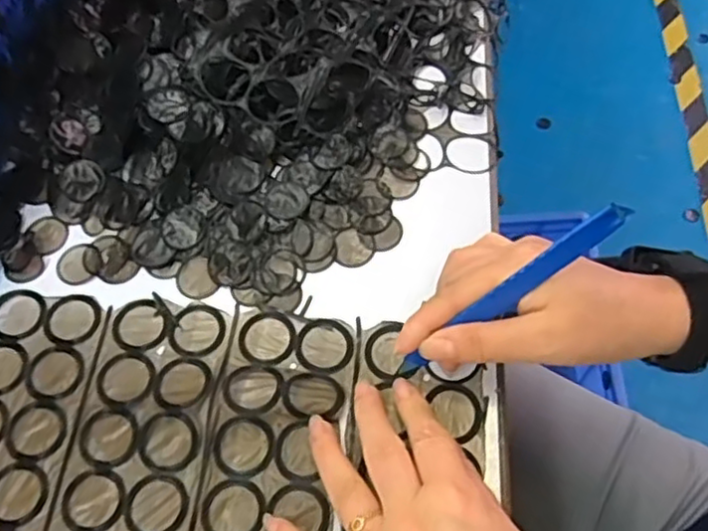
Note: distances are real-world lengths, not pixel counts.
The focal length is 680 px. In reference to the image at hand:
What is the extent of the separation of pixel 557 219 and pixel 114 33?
2.513ft

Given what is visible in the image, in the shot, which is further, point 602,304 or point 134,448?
point 134,448

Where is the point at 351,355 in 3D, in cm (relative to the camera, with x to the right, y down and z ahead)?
(-0.1, 5.1, 38.5)

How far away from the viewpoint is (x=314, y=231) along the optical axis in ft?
1.383

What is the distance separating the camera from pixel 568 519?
469mm

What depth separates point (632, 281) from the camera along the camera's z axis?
341 mm

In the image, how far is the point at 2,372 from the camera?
0.390 m

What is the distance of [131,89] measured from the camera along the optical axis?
0.455 metres

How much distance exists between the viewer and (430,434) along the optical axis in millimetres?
333

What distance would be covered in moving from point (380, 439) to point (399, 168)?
0.182 m

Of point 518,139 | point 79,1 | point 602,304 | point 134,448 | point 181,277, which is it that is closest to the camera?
point 602,304

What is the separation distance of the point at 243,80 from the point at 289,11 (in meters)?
0.086

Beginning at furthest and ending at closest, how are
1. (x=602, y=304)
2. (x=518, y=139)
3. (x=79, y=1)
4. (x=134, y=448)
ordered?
(x=518, y=139) > (x=79, y=1) > (x=134, y=448) > (x=602, y=304)

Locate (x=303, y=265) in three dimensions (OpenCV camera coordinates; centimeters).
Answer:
(-3.0, 0.0, 41.2)

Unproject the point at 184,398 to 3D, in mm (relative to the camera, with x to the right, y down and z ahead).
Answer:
(-93, 73, 376)

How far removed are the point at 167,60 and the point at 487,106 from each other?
0.218 m

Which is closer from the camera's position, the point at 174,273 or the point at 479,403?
the point at 479,403

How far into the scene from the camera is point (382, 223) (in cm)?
42.2

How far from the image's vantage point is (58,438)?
1.221 feet

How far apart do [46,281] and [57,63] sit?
161 mm

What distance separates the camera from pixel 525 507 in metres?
0.468

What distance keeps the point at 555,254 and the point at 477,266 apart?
4.7cm

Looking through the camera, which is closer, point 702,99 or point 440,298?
point 440,298
